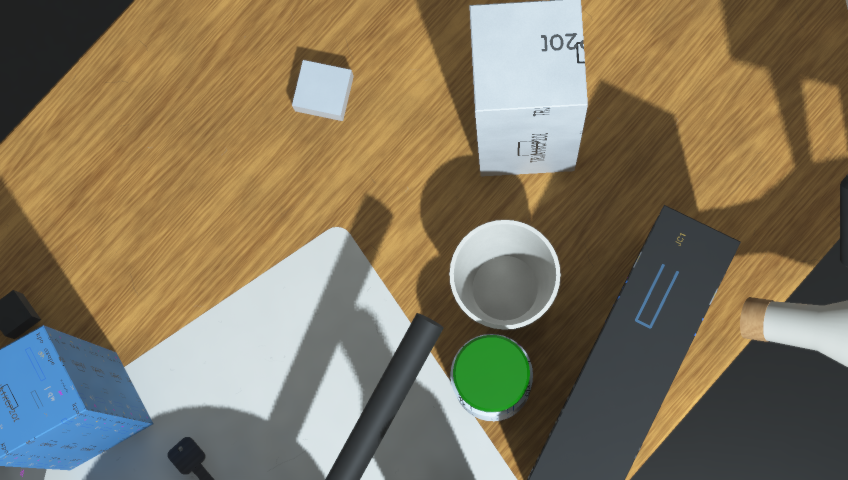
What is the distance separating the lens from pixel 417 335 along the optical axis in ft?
3.710

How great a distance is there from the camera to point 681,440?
2.116 m

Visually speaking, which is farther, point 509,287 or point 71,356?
point 509,287

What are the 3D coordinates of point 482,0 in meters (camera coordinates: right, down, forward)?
(0.047, -0.194, 1.316)

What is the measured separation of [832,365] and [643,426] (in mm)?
1087

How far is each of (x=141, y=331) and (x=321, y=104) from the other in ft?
0.755

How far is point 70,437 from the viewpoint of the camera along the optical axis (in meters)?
1.135

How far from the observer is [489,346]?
1170 millimetres

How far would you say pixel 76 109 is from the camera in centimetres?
131.9

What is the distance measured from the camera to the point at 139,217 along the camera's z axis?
130.2 cm

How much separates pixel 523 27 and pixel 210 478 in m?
0.441

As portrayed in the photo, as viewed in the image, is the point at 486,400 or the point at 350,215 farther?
the point at 350,215

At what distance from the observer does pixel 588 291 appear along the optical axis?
1274 mm

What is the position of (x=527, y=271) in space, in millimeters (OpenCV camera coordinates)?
(81, 25, 1275)

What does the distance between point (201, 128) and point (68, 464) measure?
0.287 meters

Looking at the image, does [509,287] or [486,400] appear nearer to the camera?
[486,400]

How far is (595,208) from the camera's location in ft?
4.212
